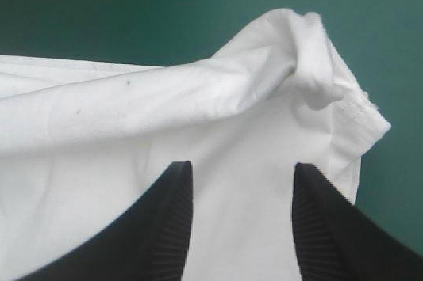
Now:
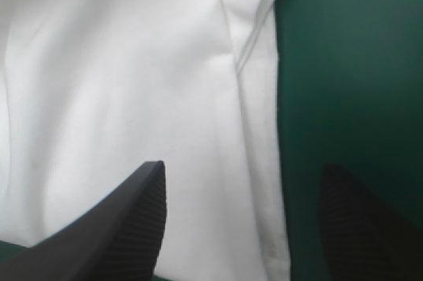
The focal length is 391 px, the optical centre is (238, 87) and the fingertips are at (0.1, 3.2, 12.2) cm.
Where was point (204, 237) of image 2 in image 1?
out of view
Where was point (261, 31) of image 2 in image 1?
[350, 165]
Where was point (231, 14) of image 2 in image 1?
[334, 152]
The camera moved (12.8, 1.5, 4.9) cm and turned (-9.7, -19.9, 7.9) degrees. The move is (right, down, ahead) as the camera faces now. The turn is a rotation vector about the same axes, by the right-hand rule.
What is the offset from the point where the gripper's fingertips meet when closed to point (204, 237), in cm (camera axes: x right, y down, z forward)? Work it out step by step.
Same point in image 1: out of view, so can't triangulate
Depth by eye ≈ 15.4 cm
Right of the camera = (x - centre x) · depth / focal length = (204 - 238) · 15.4 / 391 = -1.3 cm
Down from the camera = (y - centre y) · depth / focal length = (237 - 87) · 15.4 / 391 = 5.9 cm
Offset = (right, down, depth) - fingertips = (-1.3, 5.9, 15.4) - (0.1, 3.2, 12.2) = (-1.4, 2.7, 3.2) cm
If I closed now, would that point be between the fingertips? no
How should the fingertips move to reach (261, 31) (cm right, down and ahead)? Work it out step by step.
Same point in image 1: (350, 165)
Lens distortion: small
Without the rotation = (350, 165) rotated by (9.7, 19.9, -7.9) degrees = (524, 76)
Parallax in x = 524 - 261 = 263 px
Pixels from centre = 524 - 238 = 286 px
Depth = (focal length · move right - pixels from centre · move ahead) / parallax = (391 · 12.8 - 286 · 4.9) / 263 = (5004.8 - 1401.4) / 263 = 3603.4 / 263 = 13.7 cm
Right of the camera = (x - centre x) · depth / focal length = (261 - 238) · 13.7 / 391 = 0.8 cm
Down from the camera = (y - centre y) · depth / focal length = (31 - 87) · 13.7 / 391 = -2.0 cm
Offset = (right, down, depth) - fingertips = (0.8, -2.0, 13.7) - (0.1, 3.2, 12.2) = (0.7, -5.2, 1.5) cm
If I closed now, would that point be between the fingertips? no
